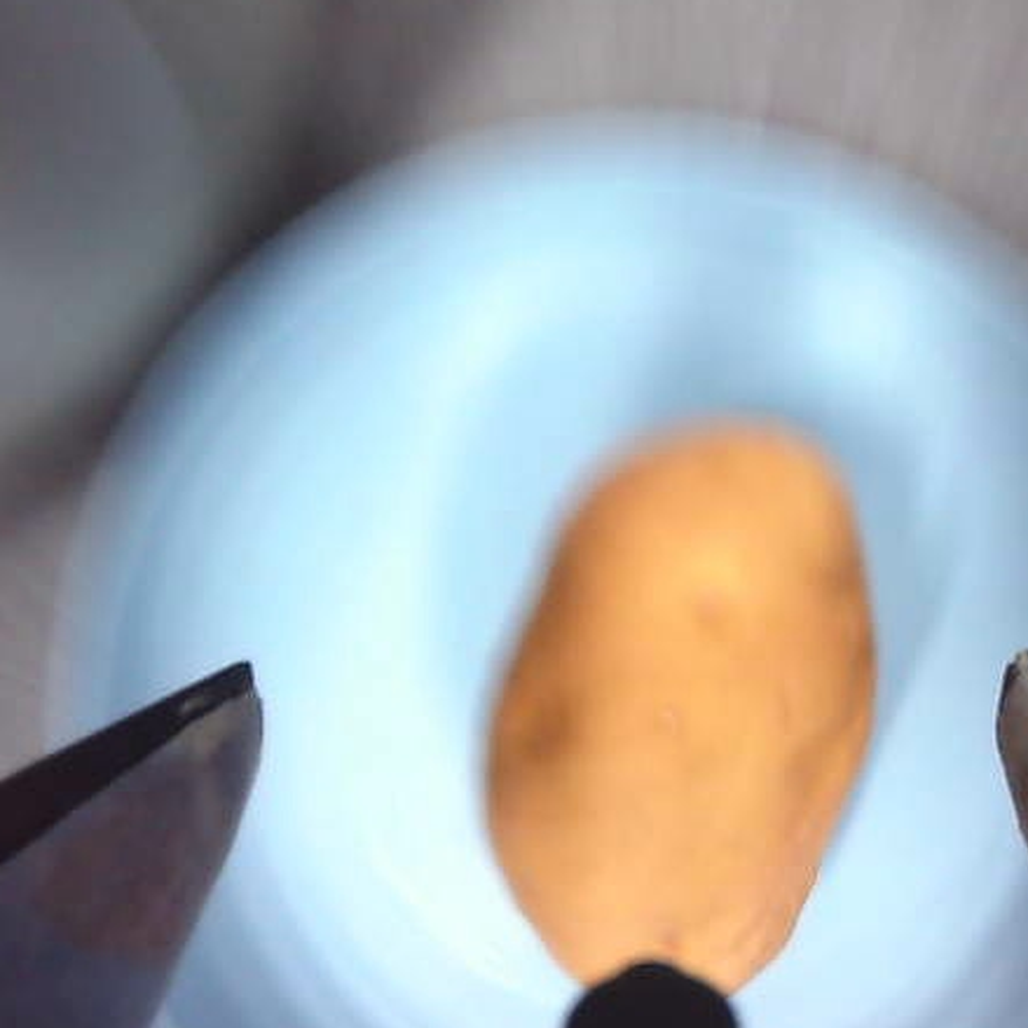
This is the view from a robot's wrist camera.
Compute the depth of the plate in camera coordinates. 220 mm
Measure longest side of the potato. 95 mm
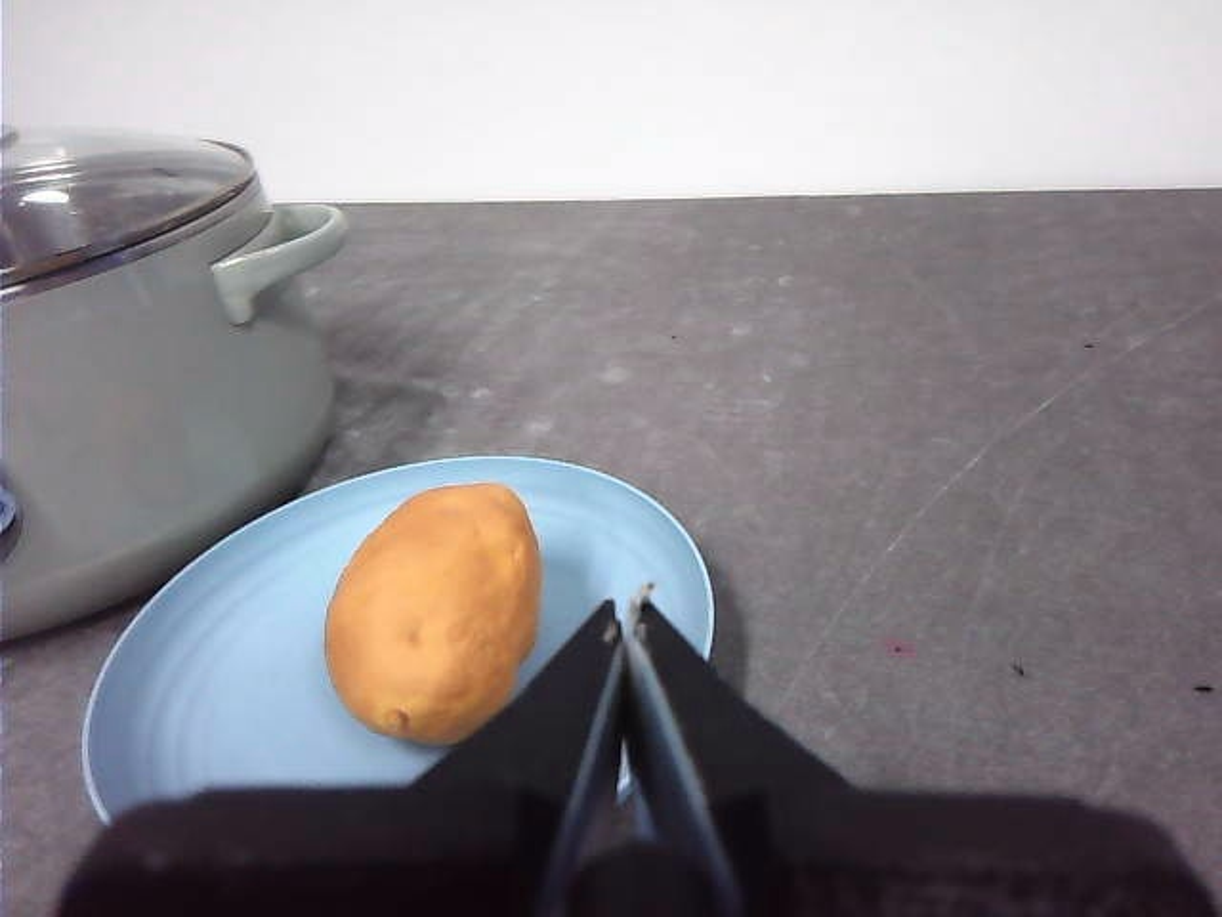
Compute the depth of the plate in camera coordinates. 308 mm
